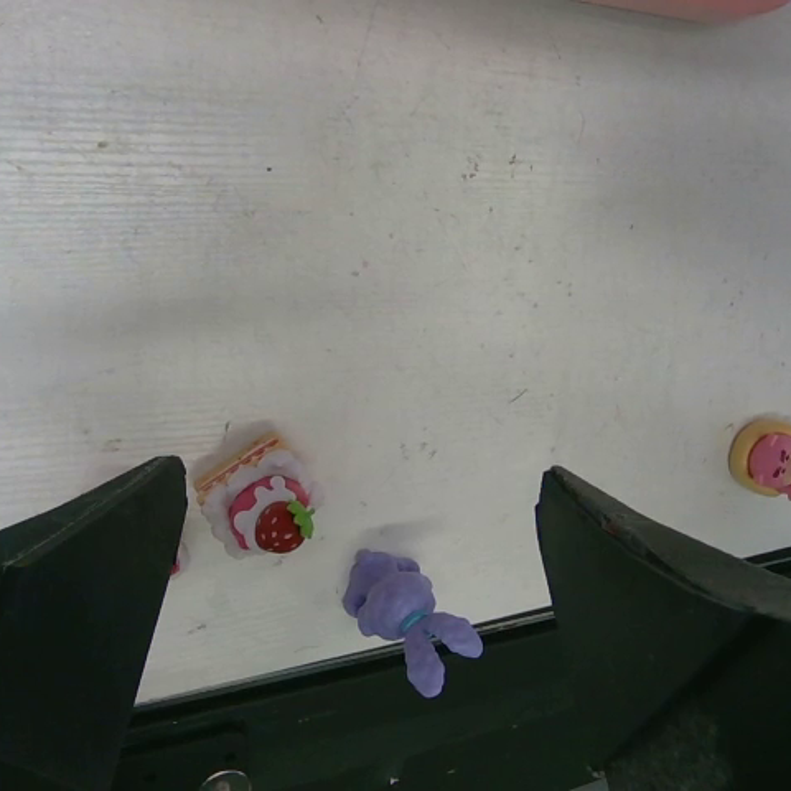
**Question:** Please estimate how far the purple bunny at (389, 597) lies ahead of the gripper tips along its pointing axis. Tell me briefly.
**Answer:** 0.046 meters from the fingertips.

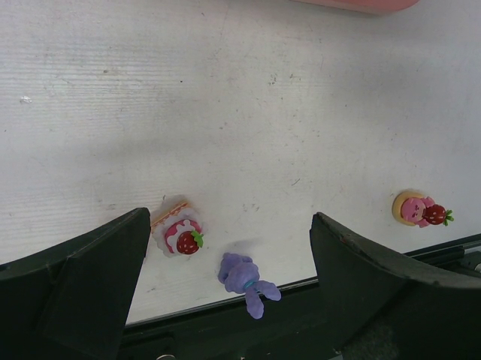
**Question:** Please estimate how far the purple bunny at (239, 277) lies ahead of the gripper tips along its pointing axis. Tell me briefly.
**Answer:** 0.041 meters from the fingertips.

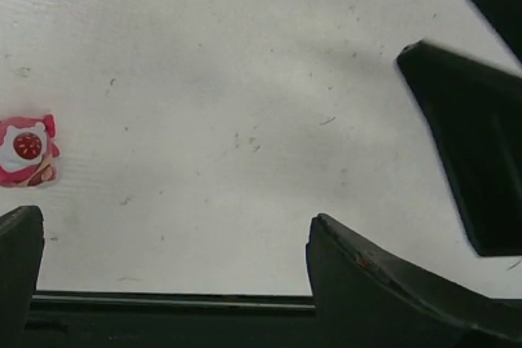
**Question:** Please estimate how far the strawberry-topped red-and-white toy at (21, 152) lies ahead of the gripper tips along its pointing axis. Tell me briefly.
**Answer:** 0.076 meters from the fingertips.

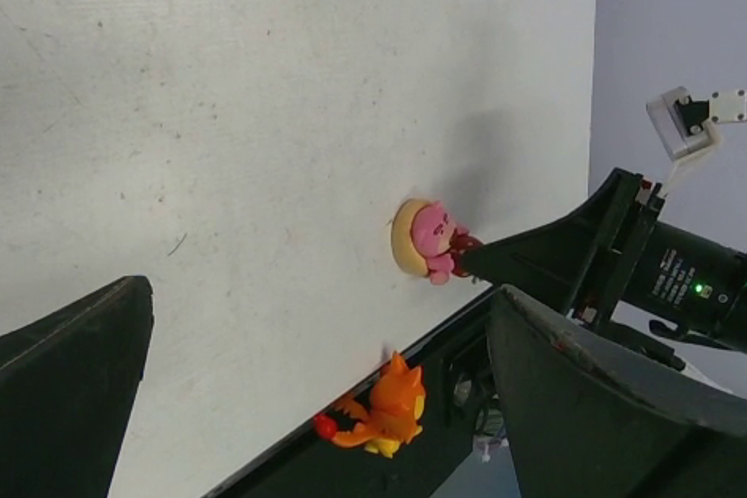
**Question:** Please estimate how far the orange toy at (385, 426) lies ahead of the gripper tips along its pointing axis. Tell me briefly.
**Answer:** 0.082 meters from the fingertips.

